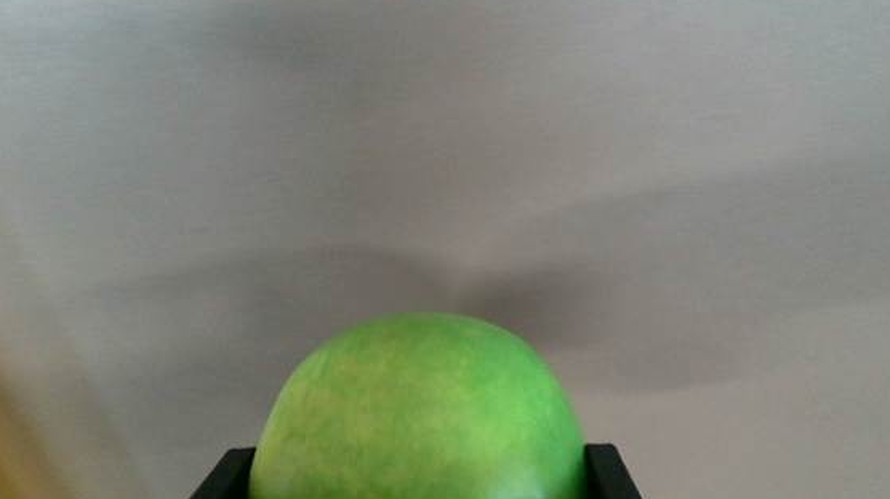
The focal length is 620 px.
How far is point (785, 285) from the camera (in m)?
0.22
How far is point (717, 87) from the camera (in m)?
0.19
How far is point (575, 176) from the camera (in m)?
0.21
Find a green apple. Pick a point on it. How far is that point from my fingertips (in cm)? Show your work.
Where the fingertips would meet: at (422, 463), depth ≈ 16.4 cm
Green apple: at (418, 474), depth ≈ 12.2 cm
Ahead = object depth - fingertip depth = 12.2 - 16.4 = -4.2 cm
Right of the fingertips ≈ 0.2 cm
Down from the fingertips ≈ -1.3 cm
Total distance = √(ahead² + right² + down²) = √((-4.2)² + 0.2² + (-1.3)²) = 4.4 cm
